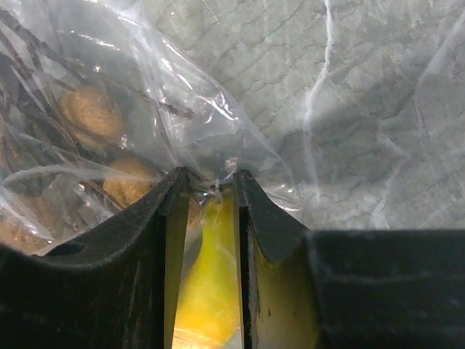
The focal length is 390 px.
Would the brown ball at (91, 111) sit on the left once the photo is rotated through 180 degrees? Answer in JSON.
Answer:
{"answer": "no"}
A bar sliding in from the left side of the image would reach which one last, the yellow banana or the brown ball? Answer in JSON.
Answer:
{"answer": "the yellow banana"}
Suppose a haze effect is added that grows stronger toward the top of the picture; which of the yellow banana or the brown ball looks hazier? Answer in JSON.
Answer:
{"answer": "the brown ball"}
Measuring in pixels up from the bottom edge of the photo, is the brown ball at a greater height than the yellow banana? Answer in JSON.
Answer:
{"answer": "yes"}
